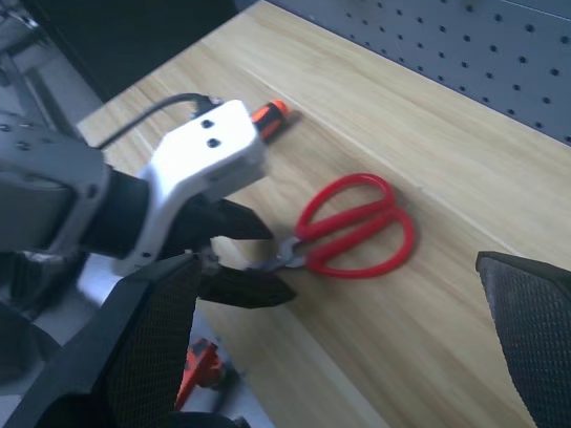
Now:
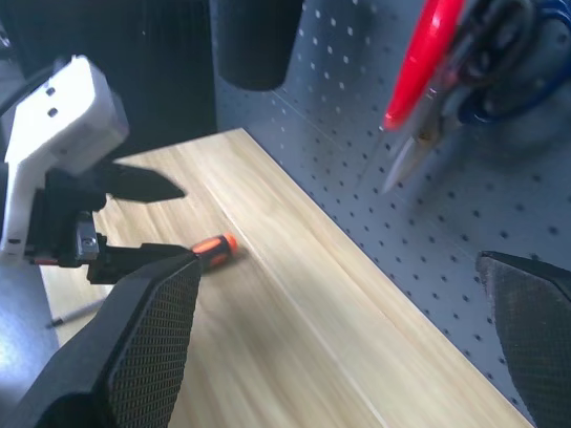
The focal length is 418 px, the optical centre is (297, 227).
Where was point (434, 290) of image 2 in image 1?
[513, 81]
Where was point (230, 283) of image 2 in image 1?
[291, 147]
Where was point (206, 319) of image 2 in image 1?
[277, 185]
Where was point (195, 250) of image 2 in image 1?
hidden
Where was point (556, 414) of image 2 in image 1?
on the gripper
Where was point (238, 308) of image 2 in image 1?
[306, 167]
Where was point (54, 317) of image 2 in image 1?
hidden
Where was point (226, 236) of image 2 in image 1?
[274, 102]
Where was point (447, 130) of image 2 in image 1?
out of view
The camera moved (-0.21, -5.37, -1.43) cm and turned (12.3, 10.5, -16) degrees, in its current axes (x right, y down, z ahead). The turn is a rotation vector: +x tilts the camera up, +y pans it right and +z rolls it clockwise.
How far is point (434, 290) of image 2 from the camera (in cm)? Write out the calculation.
In image 1: (513, 81)
Lens distortion: small
Without the rotation = (513, 81) rotated by (-12.3, -10.5, 16) degrees = (435, 229)
Shift in y = 229 − 290 = -61 px
Pixels from centre = 229 − 227 = 2 px
Depth = (focal length × move down − pixels from centre × move ahead) ÷ shift = (418 × (-5.37) − 2 × (-1.43)) ÷ (-61) = (-2244.66 − (-2.86)) ÷ (-61) = -2241.8 ÷ (-61) = 36.8 cm
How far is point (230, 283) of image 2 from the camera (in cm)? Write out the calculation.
In image 1: (291, 147)
Lens distortion: small
Without the rotation = (291, 147) rotated by (-12.3, -10.5, 16) degrees = (225, 227)
Shift in y = 227 − 283 = -56 px
Pixels from centre = 227 − 227 = 0 px
Depth = (focal length × move down − pixels from centre × move ahead) ÷ shift = (418 × (-5.37) − 0 × (-1.43)) ÷ (-56) = (-2244.66 − 0) ÷ (-56) = -2244.66 ÷ (-56) = 40.1 cm
